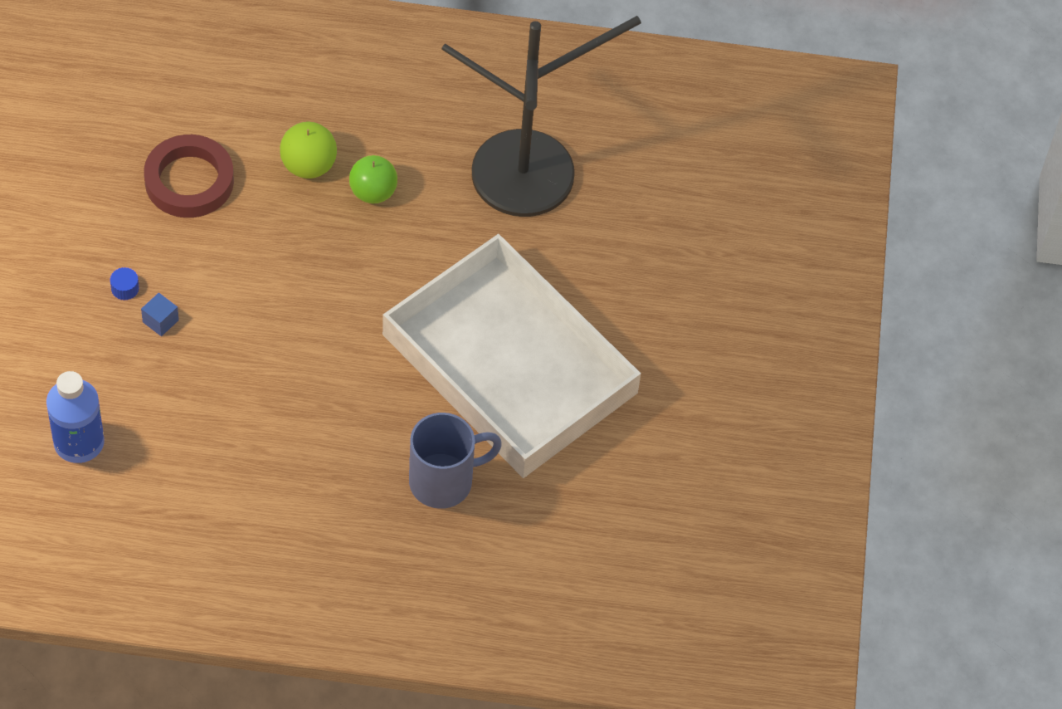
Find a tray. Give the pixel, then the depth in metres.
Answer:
(511, 354), 3.646 metres

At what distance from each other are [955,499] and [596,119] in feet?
3.44

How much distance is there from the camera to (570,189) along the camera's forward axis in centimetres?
377.3

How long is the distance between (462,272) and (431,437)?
0.836 ft

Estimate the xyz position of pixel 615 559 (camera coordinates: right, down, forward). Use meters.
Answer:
(0.100, 0.243, 3.509)

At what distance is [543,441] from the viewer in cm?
353.4

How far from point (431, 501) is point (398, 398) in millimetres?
157

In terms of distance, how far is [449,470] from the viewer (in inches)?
136.00

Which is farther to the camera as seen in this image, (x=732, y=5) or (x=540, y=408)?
(x=732, y=5)

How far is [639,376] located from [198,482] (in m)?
0.55

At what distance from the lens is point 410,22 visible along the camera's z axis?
3.91 m

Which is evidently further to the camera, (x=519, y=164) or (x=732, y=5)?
(x=732, y=5)

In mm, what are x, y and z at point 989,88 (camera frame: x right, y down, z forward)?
(771, -447, 4965)

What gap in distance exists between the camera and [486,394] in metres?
3.62

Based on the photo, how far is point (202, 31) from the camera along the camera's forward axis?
3.89m

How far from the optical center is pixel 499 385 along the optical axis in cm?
362.2

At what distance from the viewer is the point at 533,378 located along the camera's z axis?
3630 mm

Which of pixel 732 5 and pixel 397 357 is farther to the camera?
pixel 732 5

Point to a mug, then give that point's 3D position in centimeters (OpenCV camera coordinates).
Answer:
(445, 459), at (-10.4, 12.7, 356.3)
